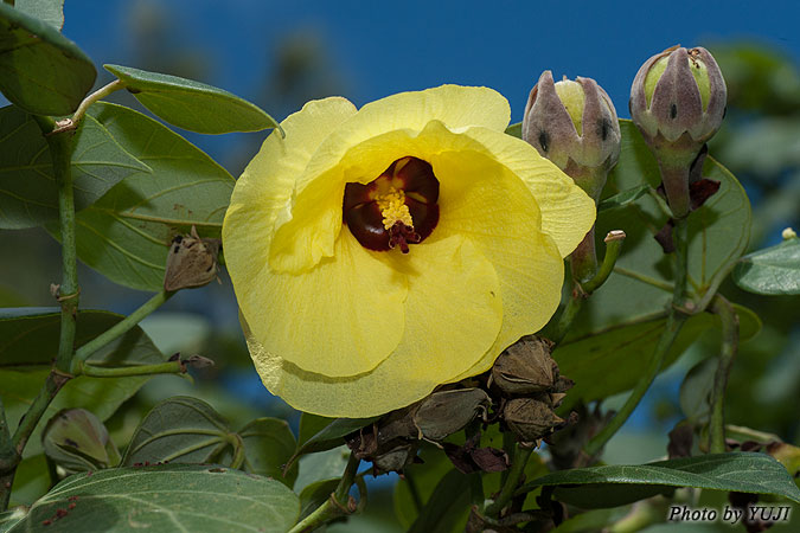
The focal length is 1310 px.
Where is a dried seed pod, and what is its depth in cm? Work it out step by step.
Location: (574, 129)
Edge pixels: (542, 72), (605, 184)
Apparent size = √((605 − 542)² + (184 − 72)²) = 129 px
Physical size ≈ 2.9 cm
Depth = focal length × physical size ÷ apparent size = 1310 × 2.9 ÷ 129 = 29.4 cm
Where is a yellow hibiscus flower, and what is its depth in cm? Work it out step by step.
Location: (394, 245)
Edge pixels: (244, 331), (550, 164)
Apparent size = √((550 − 244)² + (331 − 164)²) = 349 px
Physical size ≈ 7.6 cm
Depth = focal length × physical size ÷ apparent size = 1310 × 7.6 ÷ 349 = 28.5 cm
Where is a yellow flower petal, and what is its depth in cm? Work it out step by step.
Location: (322, 295)
Edge pixels: (266, 141), (346, 373)
Apparent size = √((346 − 266)² + (373 − 141)²) = 245 px
Physical size ≈ 5.4 cm
Depth = focal length × physical size ÷ apparent size = 1310 × 5.4 ÷ 245 = 28.9 cm
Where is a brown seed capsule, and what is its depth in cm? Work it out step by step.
Location: (678, 116)
Edge pixels: (677, 217), (679, 47)
Apparent size = √((679 − 677)² + (217 − 47)²) = 170 px
Physical size ≈ 4.0 cm
Depth = focal length × physical size ÷ apparent size = 1310 × 4.0 ÷ 170 = 30.8 cm
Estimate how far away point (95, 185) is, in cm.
31.1
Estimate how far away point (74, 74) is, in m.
0.262
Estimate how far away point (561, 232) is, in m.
0.287
